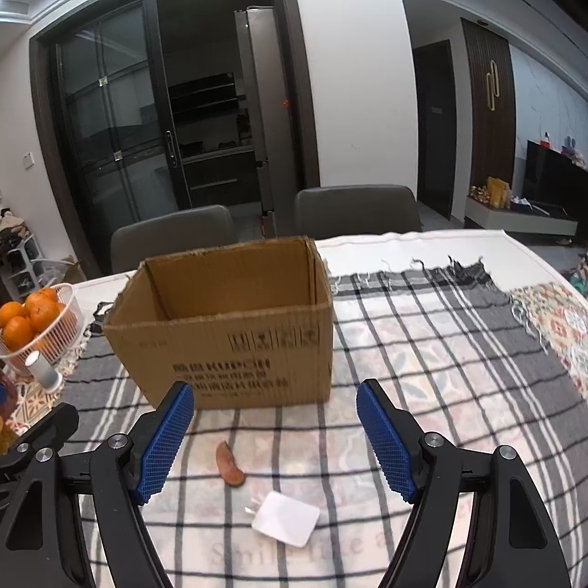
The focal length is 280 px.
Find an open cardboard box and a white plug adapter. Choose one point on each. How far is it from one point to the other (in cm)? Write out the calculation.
Open cardboard box: at (225, 335), depth ≈ 24.7 cm
White plug adapter: at (286, 518), depth ≈ 20.2 cm
Offset in the image plane ≈ 17.5 cm
Depth offset = 24.7 - 20.2 = 4.5 cm
Total distance = √(offset in the image plane² + depth offset²) = √(17.5² + 4.5²) = 18.1 cm
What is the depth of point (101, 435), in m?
0.306
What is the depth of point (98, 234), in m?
1.519
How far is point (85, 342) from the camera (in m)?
0.469
